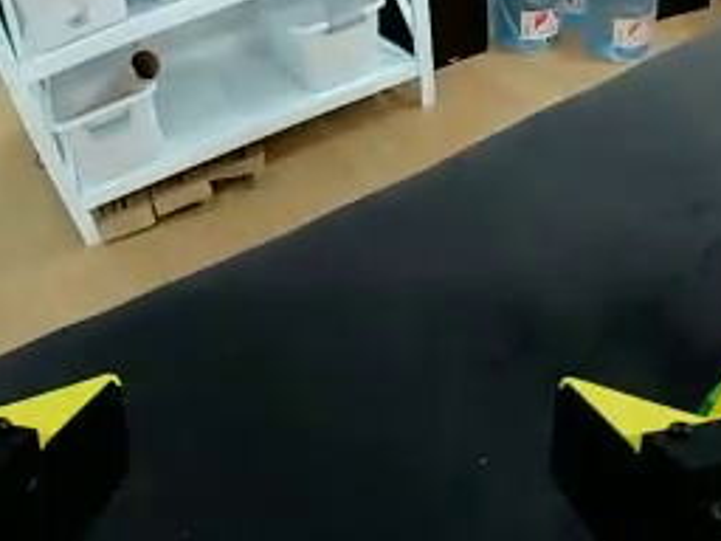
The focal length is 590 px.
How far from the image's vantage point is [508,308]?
0.389 m

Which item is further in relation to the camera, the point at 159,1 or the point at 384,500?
the point at 159,1

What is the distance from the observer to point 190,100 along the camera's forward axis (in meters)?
1.701

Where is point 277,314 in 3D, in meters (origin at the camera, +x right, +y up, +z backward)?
(-0.057, -0.031, -0.407)

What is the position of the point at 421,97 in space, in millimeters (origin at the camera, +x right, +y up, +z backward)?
(201, 561, -1870)

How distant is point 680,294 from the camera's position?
0.373 metres

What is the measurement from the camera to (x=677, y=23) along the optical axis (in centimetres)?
196.5

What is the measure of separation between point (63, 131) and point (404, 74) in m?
1.018

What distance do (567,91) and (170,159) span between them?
4.196 ft

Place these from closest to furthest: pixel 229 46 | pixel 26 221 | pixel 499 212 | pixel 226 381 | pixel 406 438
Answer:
pixel 406 438 < pixel 226 381 < pixel 499 212 < pixel 26 221 < pixel 229 46

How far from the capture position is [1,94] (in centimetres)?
234.8

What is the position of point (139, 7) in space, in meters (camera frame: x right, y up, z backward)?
(-0.545, 0.632, -1.276)

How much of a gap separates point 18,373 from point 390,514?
0.928 feet

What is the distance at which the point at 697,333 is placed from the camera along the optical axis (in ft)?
1.145

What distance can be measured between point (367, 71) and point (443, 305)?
1.459m

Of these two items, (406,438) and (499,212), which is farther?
(499,212)

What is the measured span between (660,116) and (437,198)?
24.7 cm

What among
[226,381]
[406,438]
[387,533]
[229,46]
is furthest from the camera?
[229,46]

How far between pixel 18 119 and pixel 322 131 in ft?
4.533

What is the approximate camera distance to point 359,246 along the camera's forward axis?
1.448ft

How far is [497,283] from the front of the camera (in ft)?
1.325

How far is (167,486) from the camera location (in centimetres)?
32.6

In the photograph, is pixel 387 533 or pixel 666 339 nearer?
pixel 387 533
